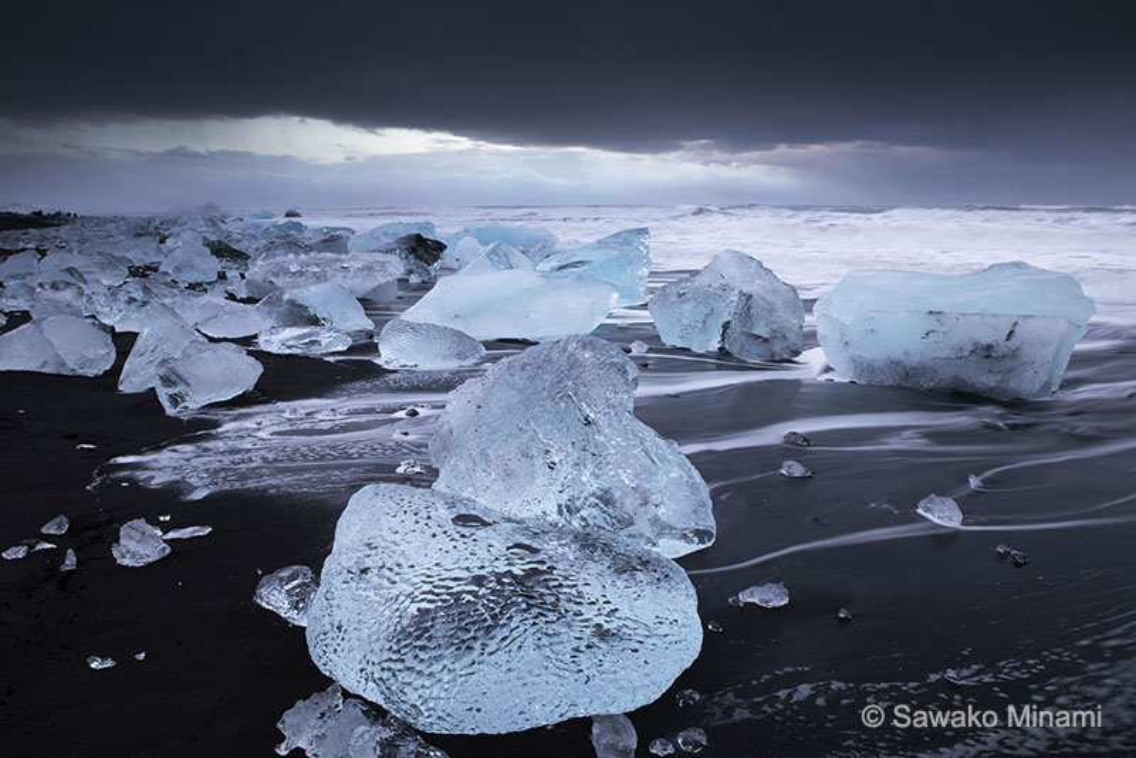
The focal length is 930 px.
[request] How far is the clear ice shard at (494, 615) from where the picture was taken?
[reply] 1.54 m
